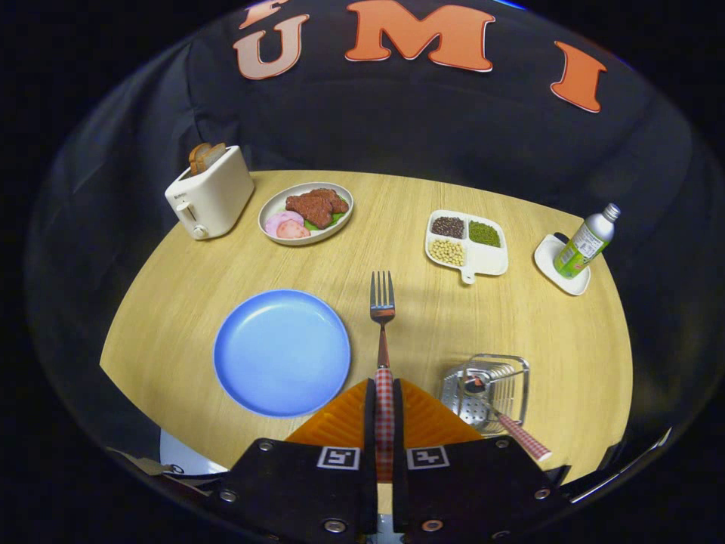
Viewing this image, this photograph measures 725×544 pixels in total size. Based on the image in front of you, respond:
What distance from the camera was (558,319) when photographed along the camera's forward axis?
1.034ft

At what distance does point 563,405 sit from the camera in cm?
22.0

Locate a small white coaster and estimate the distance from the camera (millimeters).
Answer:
(549, 258), 386 millimeters

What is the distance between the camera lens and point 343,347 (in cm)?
30.5

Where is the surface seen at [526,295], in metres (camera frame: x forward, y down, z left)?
(0.352, 0.043, -0.276)

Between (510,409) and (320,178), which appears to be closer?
(510,409)

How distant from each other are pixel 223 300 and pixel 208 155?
346 mm

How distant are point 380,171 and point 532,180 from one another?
0.451 meters

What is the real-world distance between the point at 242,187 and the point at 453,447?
2.083 ft

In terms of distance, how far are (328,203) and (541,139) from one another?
57.2 cm

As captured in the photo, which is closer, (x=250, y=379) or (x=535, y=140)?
(x=250, y=379)

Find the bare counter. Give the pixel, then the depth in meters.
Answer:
(424, 317), 0.343 meters

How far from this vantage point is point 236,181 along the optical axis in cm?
48.0

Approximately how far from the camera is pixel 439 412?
3.60 inches

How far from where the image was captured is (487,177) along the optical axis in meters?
0.587

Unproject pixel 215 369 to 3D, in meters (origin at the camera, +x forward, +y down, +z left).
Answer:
(0.273, 0.150, 0.208)

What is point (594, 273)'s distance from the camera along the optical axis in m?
0.362

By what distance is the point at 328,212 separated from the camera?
1.528 ft

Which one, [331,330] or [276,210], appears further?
[276,210]
